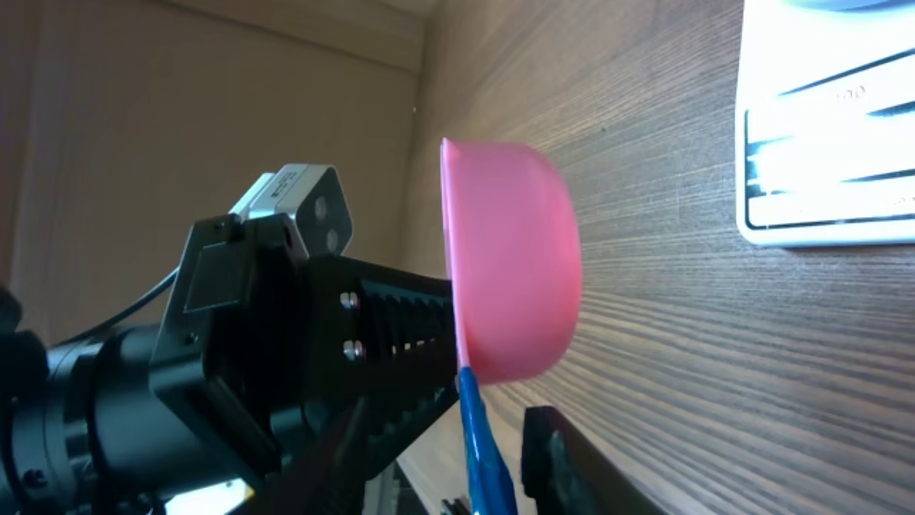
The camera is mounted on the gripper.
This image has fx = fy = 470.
The scale located at (824, 113) is the destination. Which way should the pink scoop located at (512, 252) be pushed: left or right? right
Depth relative to the camera, the pink scoop located at (512, 252) vs the scale located at (824, 113): closer or farther? closer
Would the pink scoop located at (512, 252) be too wide to fit between fingers spread 10 millimetres apart? True or false? true
Using the pink scoop located at (512, 252) as the anchor, which vertical direction in the image is the scale located at (824, 113)? Answer up or down. up
